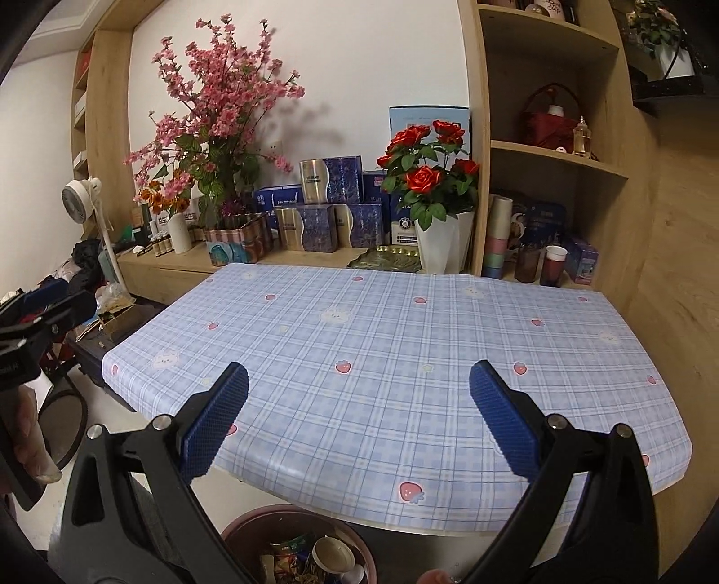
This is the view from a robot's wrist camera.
The depth of point (x=292, y=186) is 106 centimeters.
Between point (x=556, y=252) and point (x=517, y=236), the lens is nearest to point (x=556, y=252).
From the lens, point (x=263, y=171) is about 112 centimeters away.
In camera coordinates, point (x=164, y=106) has a depth of 106 centimeters.
